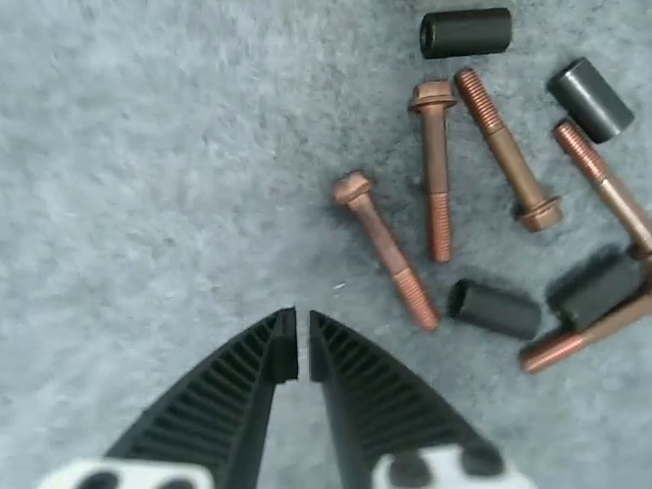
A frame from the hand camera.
Which is nearer to the camera, would you say: the point at (311, 434) or the point at (368, 435)?
=> the point at (368, 435)
Which is nearer to the camera, would you say: the point at (594, 262) or the point at (218, 416)?
=> the point at (218, 416)
Can you tell if the point at (303, 420) is more than 40 centimeters away from the camera?
=> no
How far away from the viewer does the point at (516, 16) sit?
=> 20.8 centimeters
Could you estimate how far the point at (583, 98) is from the camera?
=> 19.4 centimeters
